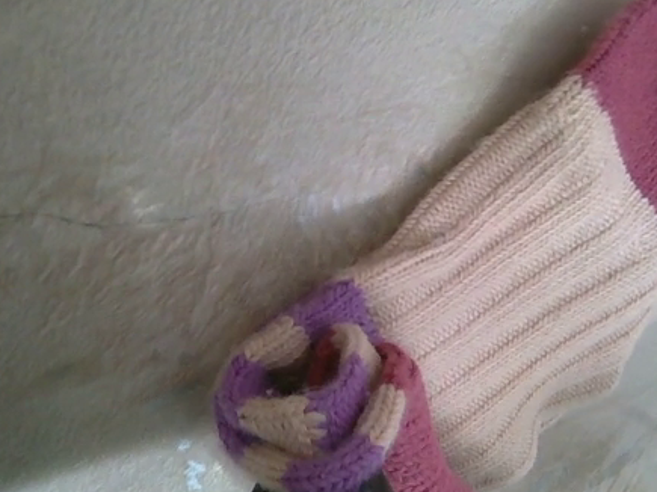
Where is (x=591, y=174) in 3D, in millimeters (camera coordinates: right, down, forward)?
(47, -13, 106)

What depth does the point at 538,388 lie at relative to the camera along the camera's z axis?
0.126 meters

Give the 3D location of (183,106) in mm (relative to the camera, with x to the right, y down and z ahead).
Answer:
(-19, -18, 75)

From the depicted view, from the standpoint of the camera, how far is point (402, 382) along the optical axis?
82mm

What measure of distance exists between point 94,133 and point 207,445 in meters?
0.057

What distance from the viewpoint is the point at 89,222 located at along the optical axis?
0.244ft

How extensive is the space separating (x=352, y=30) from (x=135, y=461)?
74mm

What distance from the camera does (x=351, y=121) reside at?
9.0 centimetres

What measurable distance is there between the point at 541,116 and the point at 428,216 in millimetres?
25

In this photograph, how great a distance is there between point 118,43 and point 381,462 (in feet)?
0.197

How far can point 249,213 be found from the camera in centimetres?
8.7

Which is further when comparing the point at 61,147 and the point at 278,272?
the point at 278,272

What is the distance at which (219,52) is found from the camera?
75mm

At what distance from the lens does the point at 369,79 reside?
0.089m

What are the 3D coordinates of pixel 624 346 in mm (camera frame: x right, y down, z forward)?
(66, 22, 131)

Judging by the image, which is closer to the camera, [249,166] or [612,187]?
[249,166]

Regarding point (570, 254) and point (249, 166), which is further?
point (570, 254)

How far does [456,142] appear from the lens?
0.104m

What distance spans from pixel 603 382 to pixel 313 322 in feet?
0.278

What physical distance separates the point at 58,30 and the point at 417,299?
0.217 feet

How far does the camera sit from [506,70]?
0.104 meters
